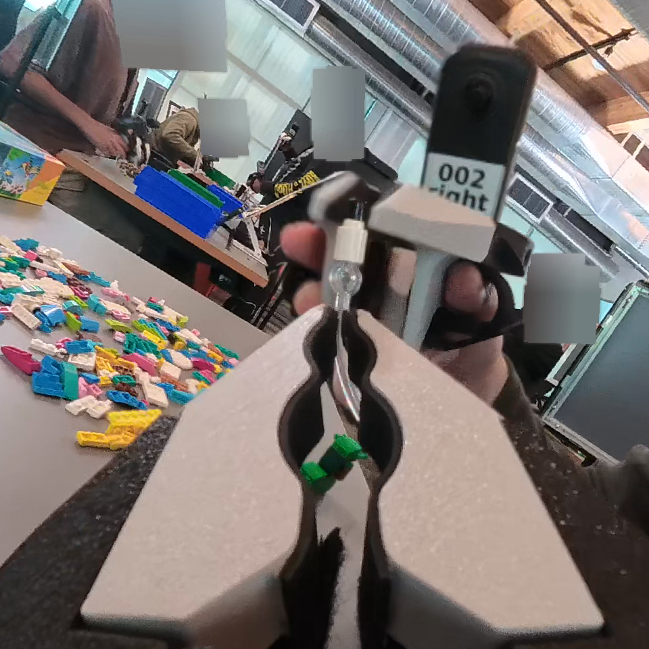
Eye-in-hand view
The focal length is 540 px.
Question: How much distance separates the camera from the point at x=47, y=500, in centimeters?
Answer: 23.8 centimeters.

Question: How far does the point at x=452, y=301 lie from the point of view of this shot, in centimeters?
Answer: 21.5 centimeters.

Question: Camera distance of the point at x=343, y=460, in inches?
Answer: 16.0 inches.

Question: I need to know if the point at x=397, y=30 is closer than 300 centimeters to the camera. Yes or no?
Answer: No.

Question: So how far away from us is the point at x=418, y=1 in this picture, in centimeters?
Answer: 461.9 centimeters.

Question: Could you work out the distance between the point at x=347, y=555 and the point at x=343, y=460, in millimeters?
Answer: 74 millimeters.

